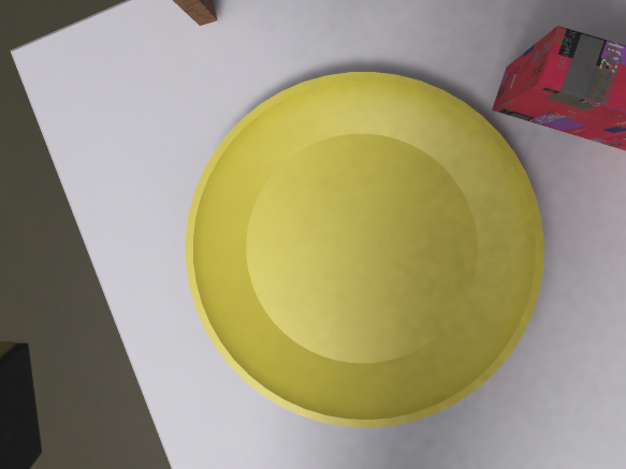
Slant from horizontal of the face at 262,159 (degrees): 22 degrees
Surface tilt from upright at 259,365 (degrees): 62 degrees
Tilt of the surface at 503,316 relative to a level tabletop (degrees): 27 degrees
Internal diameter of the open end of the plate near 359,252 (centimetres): 18 cm
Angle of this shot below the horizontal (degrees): 83 degrees
